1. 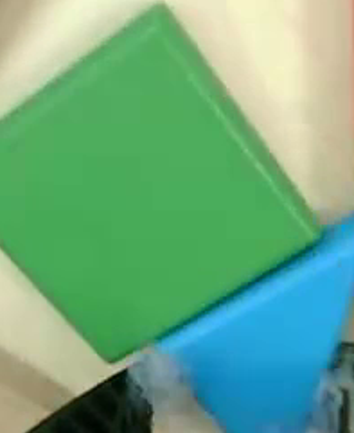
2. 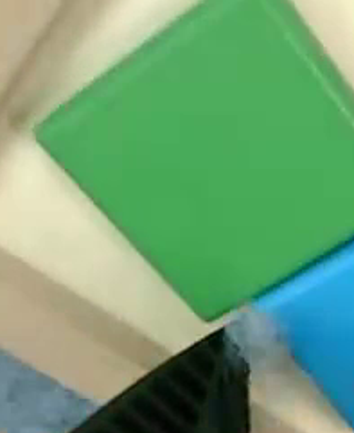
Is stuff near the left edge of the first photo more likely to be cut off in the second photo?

No

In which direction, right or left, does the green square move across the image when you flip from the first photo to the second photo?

Right

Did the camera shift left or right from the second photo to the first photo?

Right

